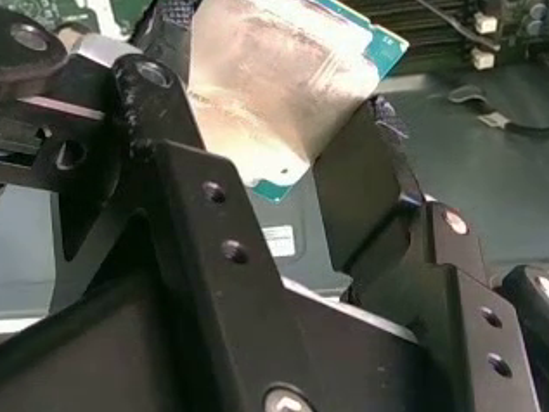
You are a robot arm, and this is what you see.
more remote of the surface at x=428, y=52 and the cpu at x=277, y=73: surface at x=428, y=52
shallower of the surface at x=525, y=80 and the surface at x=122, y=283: surface at x=122, y=283
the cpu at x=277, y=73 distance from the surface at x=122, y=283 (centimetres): 7.3
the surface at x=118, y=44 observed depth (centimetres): 11.8
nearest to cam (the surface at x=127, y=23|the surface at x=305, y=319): surface at x=305, y=319
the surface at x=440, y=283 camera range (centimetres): 10.2
